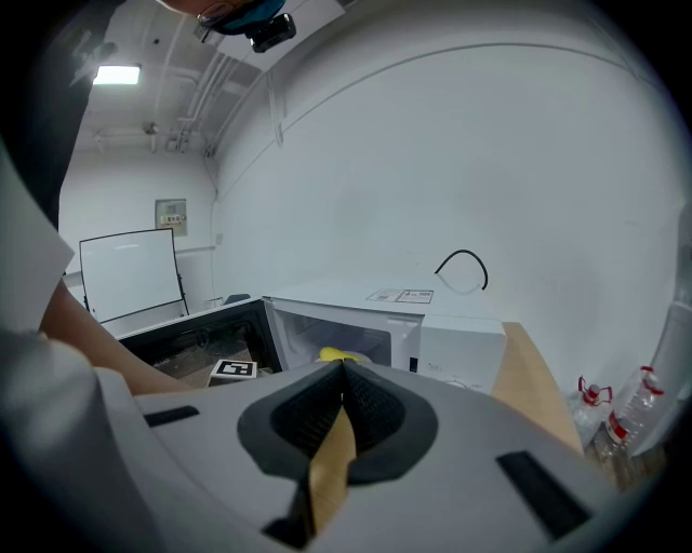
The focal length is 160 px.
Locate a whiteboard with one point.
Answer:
(129,269)

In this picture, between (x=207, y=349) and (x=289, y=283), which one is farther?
(x=289, y=283)

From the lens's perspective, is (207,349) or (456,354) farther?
(207,349)

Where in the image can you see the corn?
[341, 355]

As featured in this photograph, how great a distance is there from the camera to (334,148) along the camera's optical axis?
759 mm

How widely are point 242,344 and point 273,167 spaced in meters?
1.30

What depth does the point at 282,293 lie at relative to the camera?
1.139 ft

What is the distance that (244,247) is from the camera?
1.48m

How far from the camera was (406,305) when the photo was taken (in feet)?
0.63

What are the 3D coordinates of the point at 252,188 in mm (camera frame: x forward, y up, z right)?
(1260, 806, -847)

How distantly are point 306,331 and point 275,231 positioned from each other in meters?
0.96

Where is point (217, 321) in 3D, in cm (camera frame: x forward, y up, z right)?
(26.1, -8.6, -24.6)

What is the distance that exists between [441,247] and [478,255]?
144 mm

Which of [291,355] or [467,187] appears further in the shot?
[467,187]

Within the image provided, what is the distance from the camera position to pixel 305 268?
3.357ft

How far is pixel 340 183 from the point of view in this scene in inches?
30.75

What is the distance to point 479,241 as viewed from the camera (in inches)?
19.65

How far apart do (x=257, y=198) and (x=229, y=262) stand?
103.2 cm

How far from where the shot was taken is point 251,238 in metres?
1.37
